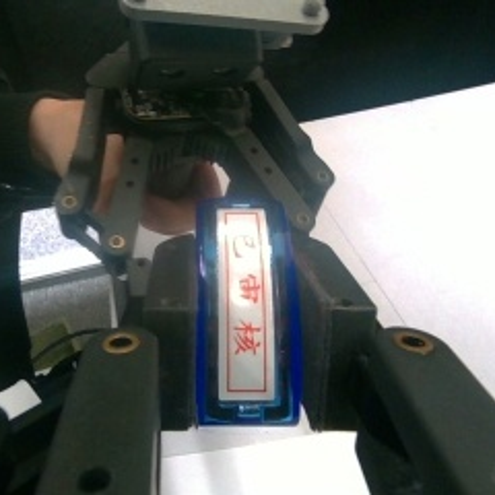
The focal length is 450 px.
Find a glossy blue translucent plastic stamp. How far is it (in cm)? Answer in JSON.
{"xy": [246, 314], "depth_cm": 8.5}
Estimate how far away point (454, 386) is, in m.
0.060
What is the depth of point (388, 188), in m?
0.413
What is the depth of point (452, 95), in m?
0.521
